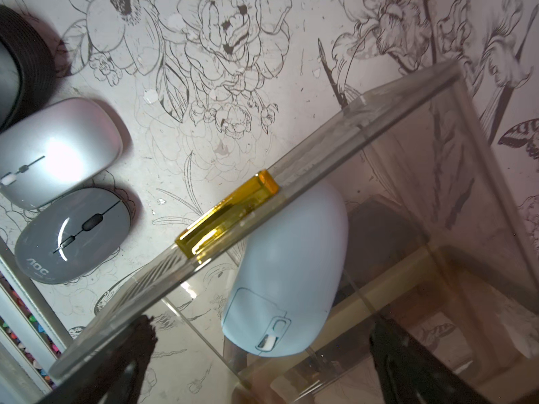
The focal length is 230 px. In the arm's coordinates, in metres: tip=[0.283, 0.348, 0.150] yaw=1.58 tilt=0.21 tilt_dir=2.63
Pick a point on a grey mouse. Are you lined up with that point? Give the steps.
Grey mouse: at (78, 231)
Going straight down, the gripper lands at: (247, 211)
Offset right in the image ≈ -0.144 m
Offset up in the image ≈ -0.004 m
Image right, in the arm's axes = (cos(yaw), sin(yaw)) = (cos(1.58), sin(1.58)) = (-0.009, 1.000)
Image up, in the arm's axes = (-sin(yaw), cos(yaw)) = (-1.000, -0.009)
Move = offset right × image right + offset up × image up = -0.144 × (-0.009, 1.000) + (-0.004) × (-1.000, -0.009) = (0.005, -0.144) m
New position = tip + move = (0.283, 0.348) + (0.005, -0.144) = (0.288, 0.204) m
Length of the move = √(0.005² + (-0.144)²) = 0.144 m
Lined up (within 0.02 m)? 0.144 ≥ 0.02, so no
